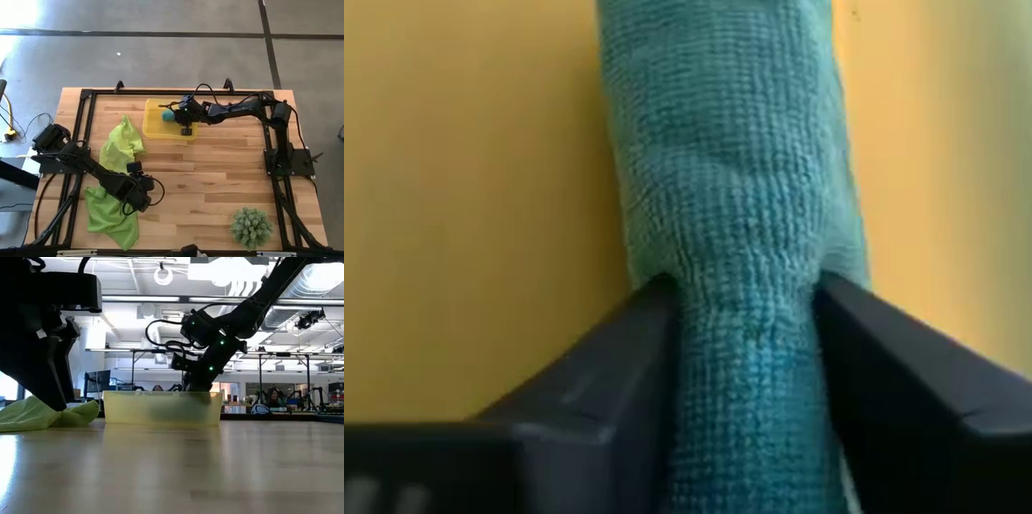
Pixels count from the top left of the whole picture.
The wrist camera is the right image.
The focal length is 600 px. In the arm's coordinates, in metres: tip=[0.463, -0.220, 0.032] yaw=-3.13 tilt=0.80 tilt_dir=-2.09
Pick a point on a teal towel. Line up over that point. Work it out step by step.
Teal towel: pixel (729, 140)
Where the gripper would land: (745, 300)
Offset right in the picture ≈ -0.014 m
Offset up in the picture ≈ 0.022 m
Picture right, in the arm's axes = (cos(yaw), sin(yaw)) = (cos(-3.13), sin(-3.13)) = (-1.000, -0.012)
Picture up, in the arm's axes = (-sin(yaw), cos(yaw)) = (0.012, -1.000)
Move = offset right × picture right + offset up × picture up = -0.014 × (-1.000, -0.012) + 0.022 × (0.012, -1.000) = (0.014, -0.022) m
Target = tip + move = (0.463, -0.220) + (0.014, -0.022) = (0.477, -0.242) m
Distance to move = √(0.014² + (-0.022)²) = 0.026 m
Lined up before the move (within 0.02 m)? 0.026 ≥ 0.02, so no
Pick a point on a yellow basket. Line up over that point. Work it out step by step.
Yellow basket: pixel (354, 140)
Where the gripper would land: (745, 300)
Offset right in the picture ≈ -0.069 m
Offset up in the picture ≈ 0.030 m
Picture right, in the arm's axes = (cos(yaw), sin(yaw)) = (cos(-3.13), sin(-3.13)) = (-1.000, -0.012)
Picture up, in the arm's axes = (-sin(yaw), cos(yaw)) = (0.012, -1.000)
Move = offset right × picture right + offset up × picture up = -0.069 × (-1.000, -0.012) + 0.030 × (0.012, -1.000) = (0.069, -0.029) m
Target = tip + move = (0.463, -0.220) + (0.069, -0.029) = (0.532, -0.249) m
Distance to move = √(0.069² + (-0.029)²) = 0.075 m
Lined up before the move (within 0.02 m)? 0.075 ≥ 0.02, so no
